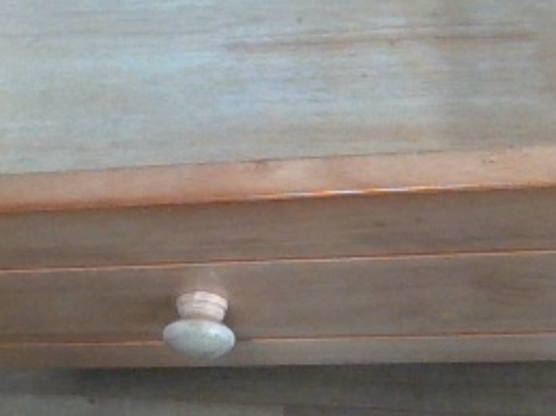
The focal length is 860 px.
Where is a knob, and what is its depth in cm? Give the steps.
Position in the image: (198, 333)
Endpoints: (199, 292), (199, 359)
Apparent size = 359 - 292 = 67 px
Physical size ≈ 2.3 cm
Distance from the camera = focal length × physical size / apparent size = 860 × 2.3 / 67 = 29.5 cm
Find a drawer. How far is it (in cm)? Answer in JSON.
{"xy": [342, 69], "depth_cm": 39.1}
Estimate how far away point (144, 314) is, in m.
0.315
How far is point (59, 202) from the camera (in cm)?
25.1
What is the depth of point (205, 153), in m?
0.381
